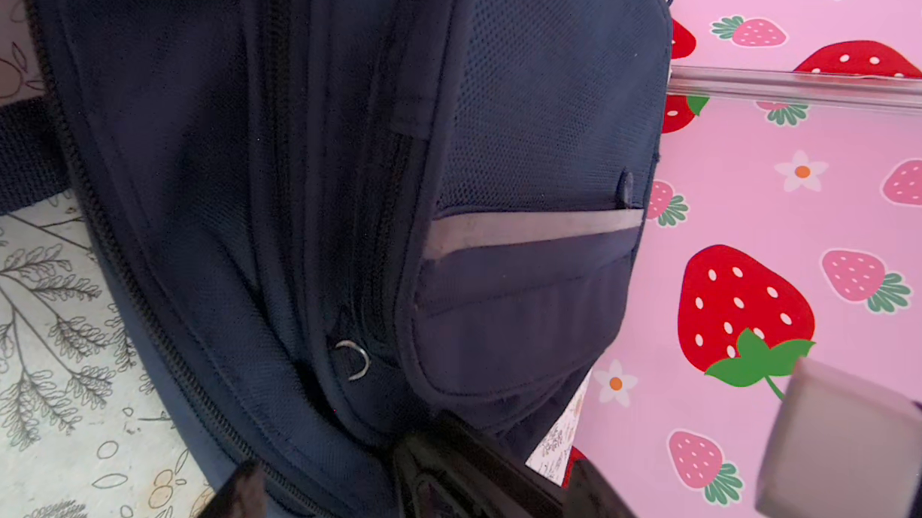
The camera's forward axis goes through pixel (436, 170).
**Question:** what's the x/y/z offset of the zip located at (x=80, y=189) from the fingertips in cm? camera axes: x right, y down, z forward
**Answer:** (-7.9, -5.3, 2.5)

